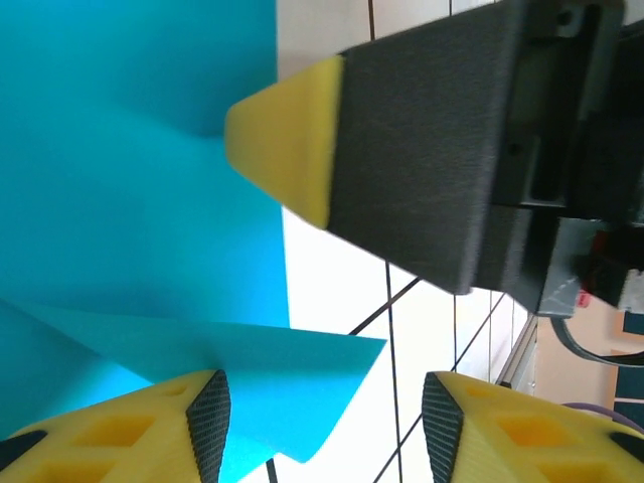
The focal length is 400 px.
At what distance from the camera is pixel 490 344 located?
41.1cm

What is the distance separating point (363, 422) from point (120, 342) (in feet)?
0.504

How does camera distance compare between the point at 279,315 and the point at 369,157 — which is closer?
the point at 369,157

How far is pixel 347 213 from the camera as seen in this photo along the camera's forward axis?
3.36 inches

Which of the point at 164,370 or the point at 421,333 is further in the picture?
the point at 421,333

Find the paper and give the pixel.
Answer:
(302, 367)

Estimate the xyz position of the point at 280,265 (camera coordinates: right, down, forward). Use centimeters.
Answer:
(-1.5, 0.8, 14.8)

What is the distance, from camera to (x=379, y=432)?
226 mm

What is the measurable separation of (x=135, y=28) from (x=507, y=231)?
0.333 feet

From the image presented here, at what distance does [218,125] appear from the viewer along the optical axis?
0.395 ft

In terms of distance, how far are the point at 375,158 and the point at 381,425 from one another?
19.2 cm

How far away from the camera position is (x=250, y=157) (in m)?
0.100

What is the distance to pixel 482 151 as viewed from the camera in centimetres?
7.6

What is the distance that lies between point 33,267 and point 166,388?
0.040 metres

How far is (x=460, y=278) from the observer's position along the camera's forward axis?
0.272 ft

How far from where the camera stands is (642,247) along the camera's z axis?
80 mm

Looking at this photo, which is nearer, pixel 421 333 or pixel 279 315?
pixel 279 315

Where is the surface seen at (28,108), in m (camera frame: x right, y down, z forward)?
(-0.061, -0.028, 0.083)
